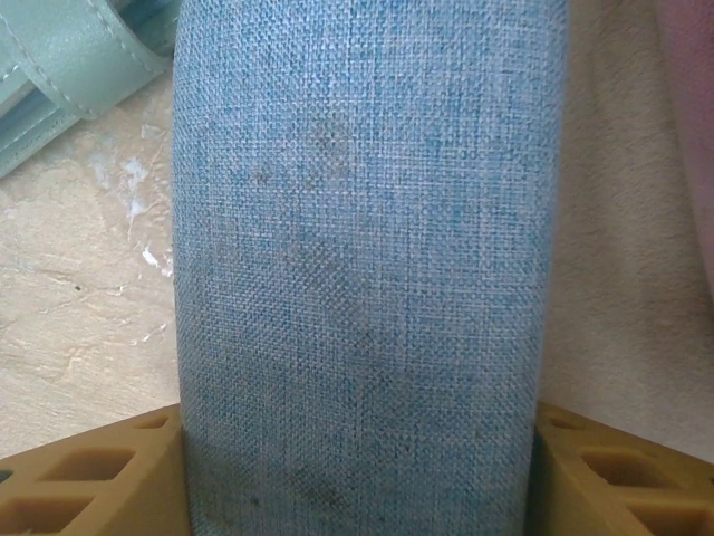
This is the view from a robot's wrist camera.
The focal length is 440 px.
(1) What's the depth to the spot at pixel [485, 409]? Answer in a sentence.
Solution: It's 2.4 inches away.
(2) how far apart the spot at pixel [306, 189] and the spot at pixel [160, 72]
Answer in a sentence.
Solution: It's about 1.9 inches.
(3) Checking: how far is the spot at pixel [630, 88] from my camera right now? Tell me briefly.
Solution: 3.2 inches, roughly.
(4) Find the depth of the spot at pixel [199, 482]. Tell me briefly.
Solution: About 2.7 inches from the camera.
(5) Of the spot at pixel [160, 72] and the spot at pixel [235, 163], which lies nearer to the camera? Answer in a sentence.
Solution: The nearer one is the spot at pixel [235, 163].
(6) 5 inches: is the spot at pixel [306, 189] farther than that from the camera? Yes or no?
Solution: No.
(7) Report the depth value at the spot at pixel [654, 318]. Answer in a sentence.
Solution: That's 3.4 inches.
